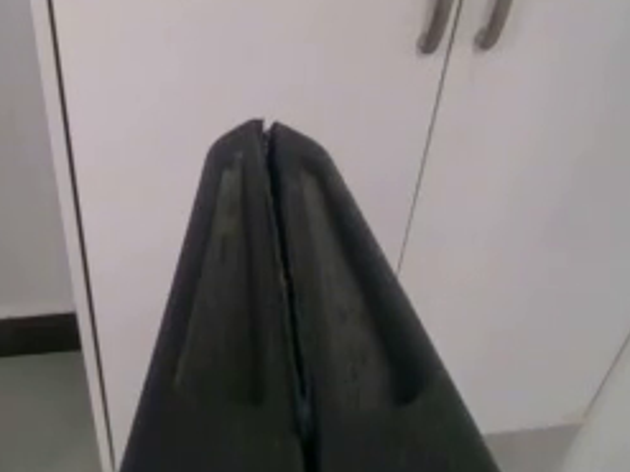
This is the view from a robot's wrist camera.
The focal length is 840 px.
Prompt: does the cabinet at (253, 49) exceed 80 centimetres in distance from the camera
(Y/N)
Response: N

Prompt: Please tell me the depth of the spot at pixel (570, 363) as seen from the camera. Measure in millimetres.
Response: Looks like 808 millimetres.

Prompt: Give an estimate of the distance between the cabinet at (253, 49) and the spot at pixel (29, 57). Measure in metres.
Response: 0.344 metres

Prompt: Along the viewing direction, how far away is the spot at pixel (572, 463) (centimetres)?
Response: The spot at pixel (572, 463) sits about 100.5 centimetres away.

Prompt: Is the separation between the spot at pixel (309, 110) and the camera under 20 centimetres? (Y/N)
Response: N

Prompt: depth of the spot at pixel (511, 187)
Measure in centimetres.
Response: Roughly 61.5 centimetres from the viewpoint.

